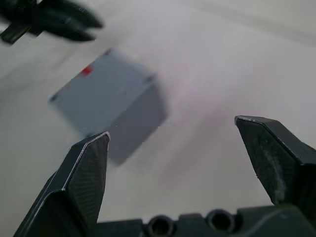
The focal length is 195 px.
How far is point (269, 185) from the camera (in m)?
0.074
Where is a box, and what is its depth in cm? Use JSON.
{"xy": [109, 98], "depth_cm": 15.7}
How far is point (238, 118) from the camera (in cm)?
10.2
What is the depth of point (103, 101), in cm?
15.6
